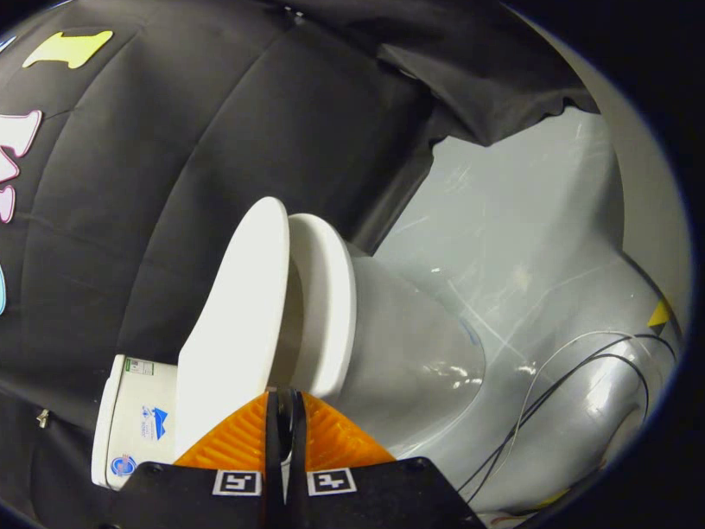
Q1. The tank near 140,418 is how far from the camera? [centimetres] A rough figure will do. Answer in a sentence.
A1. The tank near 140,418 sits 33 centimetres from the camera.

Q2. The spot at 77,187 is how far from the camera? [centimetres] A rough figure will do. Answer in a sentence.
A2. The spot at 77,187 sits 42 centimetres from the camera.

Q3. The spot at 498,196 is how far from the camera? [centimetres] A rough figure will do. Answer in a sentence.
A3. The spot at 498,196 sits 62 centimetres from the camera.

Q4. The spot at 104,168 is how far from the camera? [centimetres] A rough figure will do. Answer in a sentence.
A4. The spot at 104,168 sits 44 centimetres from the camera.

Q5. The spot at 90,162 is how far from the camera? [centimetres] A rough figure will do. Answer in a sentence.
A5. The spot at 90,162 sits 41 centimetres from the camera.

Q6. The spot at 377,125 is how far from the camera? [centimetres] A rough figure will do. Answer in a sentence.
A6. The spot at 377,125 sits 74 centimetres from the camera.

